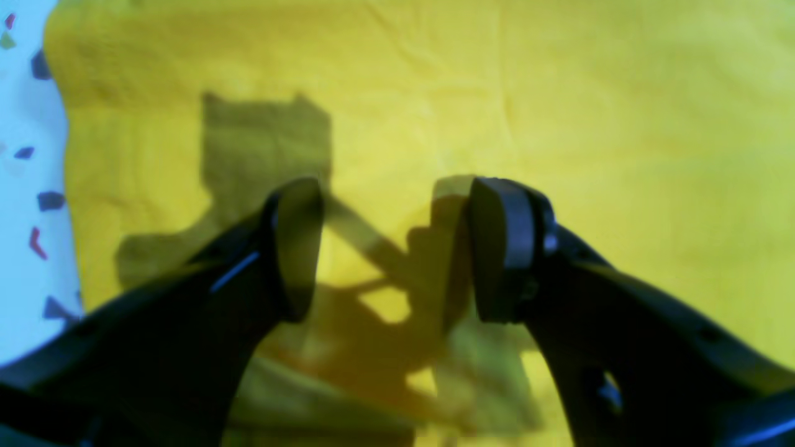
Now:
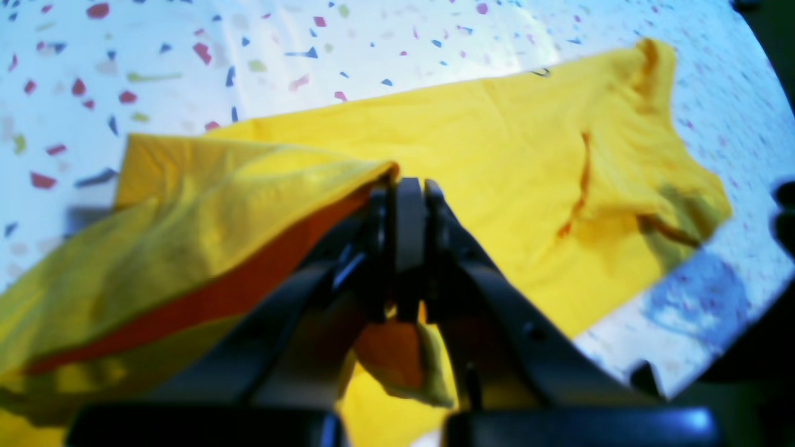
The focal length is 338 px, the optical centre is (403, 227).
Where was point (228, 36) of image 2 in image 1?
out of view
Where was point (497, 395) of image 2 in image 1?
on the gripper
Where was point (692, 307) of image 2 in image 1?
out of view
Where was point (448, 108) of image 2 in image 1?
out of view
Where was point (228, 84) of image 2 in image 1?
out of view
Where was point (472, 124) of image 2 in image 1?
out of view
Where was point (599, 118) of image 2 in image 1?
out of view
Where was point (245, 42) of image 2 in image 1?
out of view
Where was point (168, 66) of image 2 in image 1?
out of view
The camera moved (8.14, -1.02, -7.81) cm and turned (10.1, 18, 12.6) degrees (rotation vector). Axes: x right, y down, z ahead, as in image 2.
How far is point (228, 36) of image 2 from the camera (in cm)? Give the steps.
Same point in image 1: out of view, so can't triangulate
Depth ≈ 22.7 cm
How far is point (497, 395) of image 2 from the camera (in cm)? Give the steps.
Same point in image 1: it moves with the camera, so can't triangulate
Depth ≈ 6.5 cm
